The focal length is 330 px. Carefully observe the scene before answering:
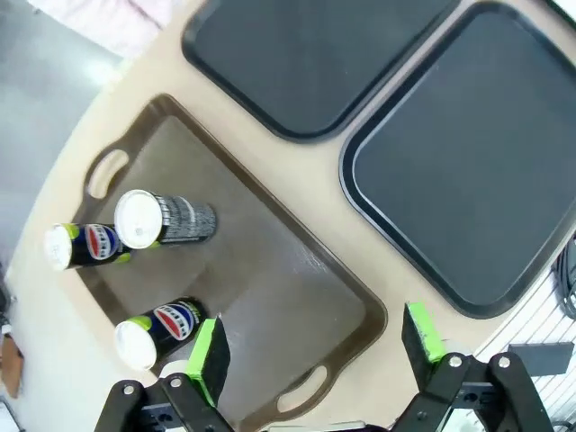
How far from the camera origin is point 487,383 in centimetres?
7.8

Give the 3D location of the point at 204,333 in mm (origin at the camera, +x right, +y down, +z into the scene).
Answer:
(-34, 46, 125)

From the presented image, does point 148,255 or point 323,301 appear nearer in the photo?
point 323,301

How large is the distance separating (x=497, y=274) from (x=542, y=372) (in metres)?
0.322

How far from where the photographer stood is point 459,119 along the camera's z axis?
314 mm

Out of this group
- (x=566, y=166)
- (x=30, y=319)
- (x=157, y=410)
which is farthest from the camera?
(x=30, y=319)

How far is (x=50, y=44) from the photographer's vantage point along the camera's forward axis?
0.491 m

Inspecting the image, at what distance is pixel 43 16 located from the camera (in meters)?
0.482

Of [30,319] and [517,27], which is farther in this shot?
[30,319]

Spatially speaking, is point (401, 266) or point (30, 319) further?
point (30, 319)

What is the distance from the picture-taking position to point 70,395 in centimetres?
46.7

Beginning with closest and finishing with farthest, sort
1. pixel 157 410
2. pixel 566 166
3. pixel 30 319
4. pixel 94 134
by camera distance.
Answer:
pixel 157 410, pixel 566 166, pixel 94 134, pixel 30 319

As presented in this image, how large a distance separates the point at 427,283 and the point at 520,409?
28.2 centimetres

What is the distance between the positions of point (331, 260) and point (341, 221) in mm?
43

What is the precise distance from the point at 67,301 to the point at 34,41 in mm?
581

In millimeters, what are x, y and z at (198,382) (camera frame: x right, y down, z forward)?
(-30, 54, 98)

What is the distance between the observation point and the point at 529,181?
29.8 centimetres

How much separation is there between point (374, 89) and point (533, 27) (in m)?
0.251

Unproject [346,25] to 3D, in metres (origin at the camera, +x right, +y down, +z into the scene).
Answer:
(0.070, -0.230, 0.335)

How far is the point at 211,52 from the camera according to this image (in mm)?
374

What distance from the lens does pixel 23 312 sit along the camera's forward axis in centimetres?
48.8

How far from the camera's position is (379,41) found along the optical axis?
32.8 cm

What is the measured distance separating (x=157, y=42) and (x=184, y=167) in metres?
0.201
